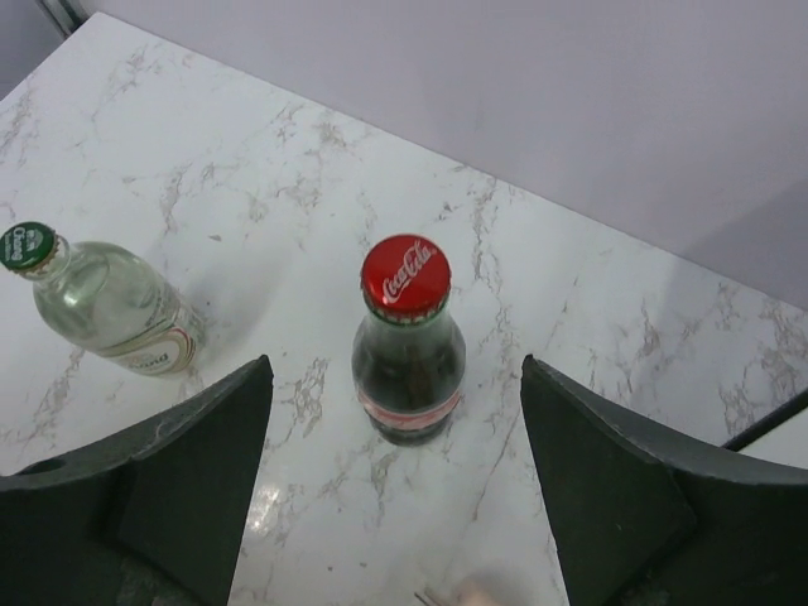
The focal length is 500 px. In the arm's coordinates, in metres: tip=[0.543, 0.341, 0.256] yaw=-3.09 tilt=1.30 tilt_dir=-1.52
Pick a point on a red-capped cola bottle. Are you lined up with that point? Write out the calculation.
Red-capped cola bottle: pixel (408, 362)
Where the gripper would land if it went straight down: (399, 466)
Error right in the picture ~ 0.005 m
Error up in the picture ~ 0.016 m
Picture right, in the arm's axes = (cos(yaw), sin(yaw)) = (cos(-3.09), sin(-3.09)) = (-0.999, -0.052)
Picture up, in the arm's axes = (-sin(yaw), cos(yaw)) = (0.052, -0.999)
Move = error right * picture right + error up * picture up = 0.005 * (-0.999, -0.052) + 0.016 * (0.052, -0.999) = (-0.004, -0.016) m
New position = tip + move = (0.543, 0.341) + (-0.004, -0.016) = (0.539, 0.325) m
Distance to move = sqrt((-0.004)**2 + (-0.016)**2) = 0.016 m
Lined up (within 0.02 m)? 0.016 < 0.02, so yes
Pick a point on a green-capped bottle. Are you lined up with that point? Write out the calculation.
Green-capped bottle: pixel (99, 296)
Where the gripper would land if it went straight down: (399, 466)
Error right in the picture ~ -0.167 m
Error up in the picture ~ 0.076 m
Picture right, in the arm's axes = (cos(yaw), sin(yaw)) = (cos(-3.09), sin(-3.09)) = (-0.999, -0.052)
Picture up, in the arm's axes = (-sin(yaw), cos(yaw)) = (0.052, -0.999)
Move = error right * picture right + error up * picture up = -0.167 * (-0.999, -0.052) + 0.076 * (0.052, -0.999) = (0.171, -0.067) m
New position = tip + move = (0.543, 0.341) + (0.171, -0.067) = (0.714, 0.274) m
Distance to move = sqrt(0.171**2 + (-0.067)**2) = 0.184 m
Lined up (within 0.02 m)? 0.184 >= 0.02, so no
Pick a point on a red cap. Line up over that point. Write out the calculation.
Red cap: pixel (405, 270)
Where the gripper would land if it went straight down: (399, 466)
Error right in the picture ~ 0.003 m
Error up in the picture ~ 0.027 m
Picture right, in the arm's axes = (cos(yaw), sin(yaw)) = (cos(-3.09), sin(-3.09)) = (-0.999, -0.052)
Picture up, in the arm's axes = (-sin(yaw), cos(yaw)) = (0.052, -0.999)
Move = error right * picture right + error up * picture up = 0.003 * (-0.999, -0.052) + 0.027 * (0.052, -0.999) = (-0.002, -0.027) m
New position = tip + move = (0.543, 0.341) + (-0.002, -0.027) = (0.541, 0.314) m
Distance to move = sqrt((-0.002)**2 + (-0.027)**2) = 0.027 m
Lined up before moving (within 0.02 m)? 0.027 >= 0.02, so no
